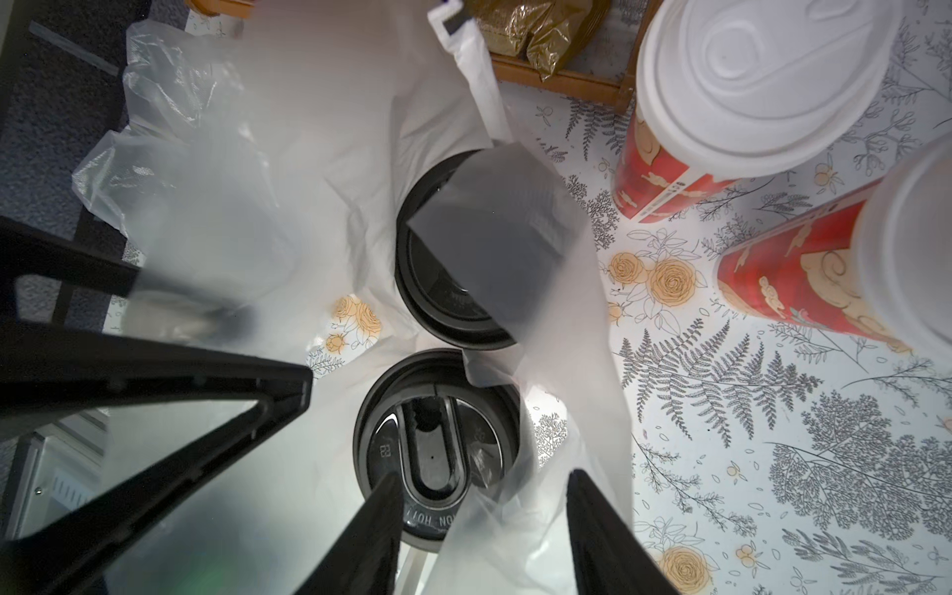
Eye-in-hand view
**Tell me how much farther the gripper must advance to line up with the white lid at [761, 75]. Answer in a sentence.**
Measured along the approach axis, the fingertips are short of the white lid at [761, 75] by 90 mm.

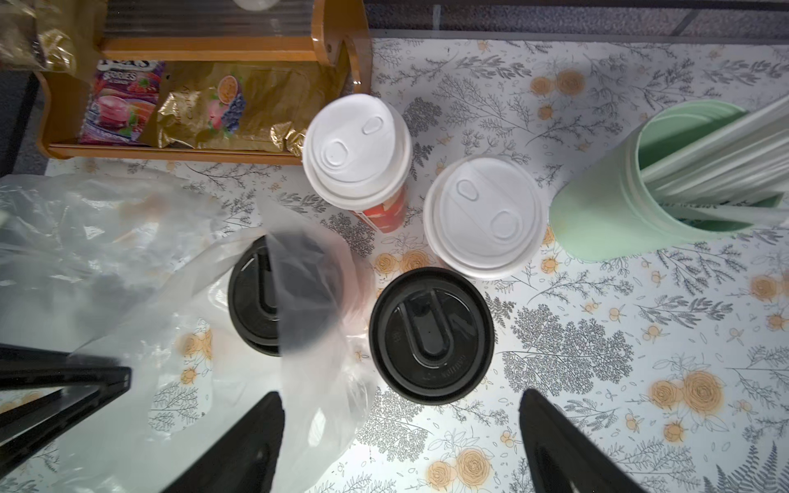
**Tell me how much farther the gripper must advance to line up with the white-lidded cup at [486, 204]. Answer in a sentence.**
Measured along the approach axis, the fingertips are short of the white-lidded cup at [486, 204] by 127 mm.

